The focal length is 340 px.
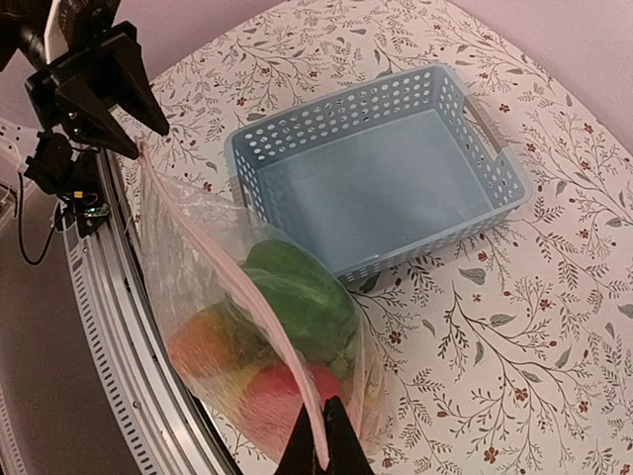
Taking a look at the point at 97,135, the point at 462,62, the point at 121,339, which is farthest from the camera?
the point at 462,62

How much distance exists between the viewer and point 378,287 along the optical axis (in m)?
0.374

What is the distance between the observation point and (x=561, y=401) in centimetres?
28.2

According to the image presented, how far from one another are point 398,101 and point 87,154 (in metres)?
0.579

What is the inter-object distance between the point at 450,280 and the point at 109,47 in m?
0.400

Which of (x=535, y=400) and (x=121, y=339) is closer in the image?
(x=535, y=400)

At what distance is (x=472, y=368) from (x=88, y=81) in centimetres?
44.9

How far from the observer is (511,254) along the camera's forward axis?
1.159 ft

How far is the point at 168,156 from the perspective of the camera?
509mm

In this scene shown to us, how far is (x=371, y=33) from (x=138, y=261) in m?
0.541

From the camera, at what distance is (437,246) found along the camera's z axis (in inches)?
14.11

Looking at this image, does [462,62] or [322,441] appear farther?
[462,62]

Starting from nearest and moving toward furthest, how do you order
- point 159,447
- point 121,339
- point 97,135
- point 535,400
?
point 97,135
point 535,400
point 159,447
point 121,339

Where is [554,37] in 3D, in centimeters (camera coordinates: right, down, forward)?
(37.6, -31.6, 38.0)

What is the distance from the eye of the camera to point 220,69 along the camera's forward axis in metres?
0.563

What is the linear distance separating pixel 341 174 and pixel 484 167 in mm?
180

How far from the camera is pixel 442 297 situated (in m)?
0.355

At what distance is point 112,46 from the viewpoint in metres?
0.198

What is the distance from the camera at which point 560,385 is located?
28.9cm

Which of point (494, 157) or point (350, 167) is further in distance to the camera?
point (350, 167)

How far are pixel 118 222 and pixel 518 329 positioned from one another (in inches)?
23.21

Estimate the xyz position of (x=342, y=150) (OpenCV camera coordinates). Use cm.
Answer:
(3.3, -11.3, 44.1)

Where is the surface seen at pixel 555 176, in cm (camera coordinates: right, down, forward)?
(31.8, -7.9, 37.1)
